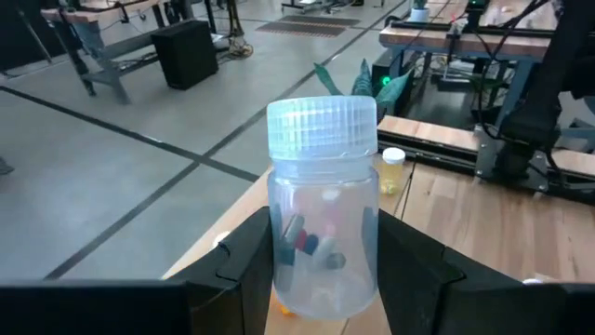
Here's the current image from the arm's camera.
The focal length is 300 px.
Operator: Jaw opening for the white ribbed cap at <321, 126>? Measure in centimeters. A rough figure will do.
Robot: 2 centimeters
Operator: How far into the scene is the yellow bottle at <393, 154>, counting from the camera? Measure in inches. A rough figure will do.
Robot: 15 inches
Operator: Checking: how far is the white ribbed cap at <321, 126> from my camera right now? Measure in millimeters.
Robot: 86 millimeters
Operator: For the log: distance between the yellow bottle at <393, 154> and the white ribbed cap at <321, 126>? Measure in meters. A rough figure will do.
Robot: 0.32 meters
